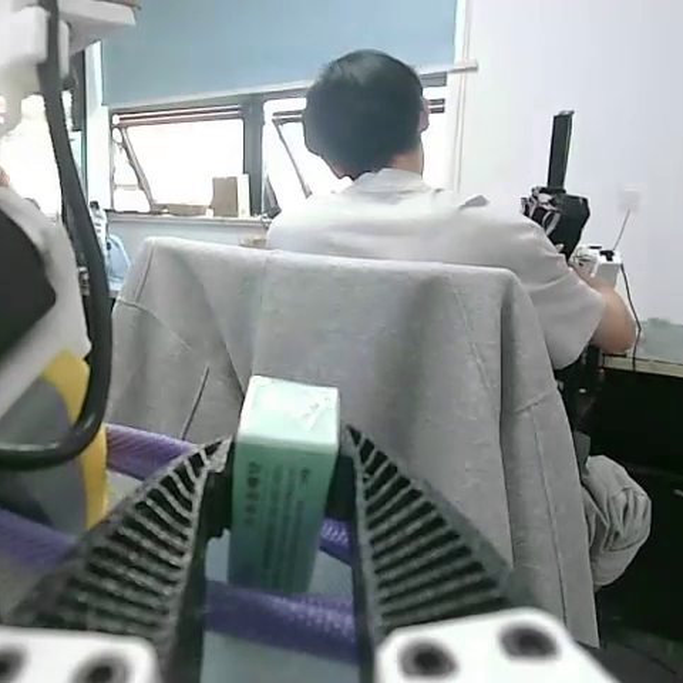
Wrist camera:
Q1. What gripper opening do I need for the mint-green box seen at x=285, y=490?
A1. ~1.9 cm

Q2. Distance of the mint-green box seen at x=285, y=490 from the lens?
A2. ~12.6 cm

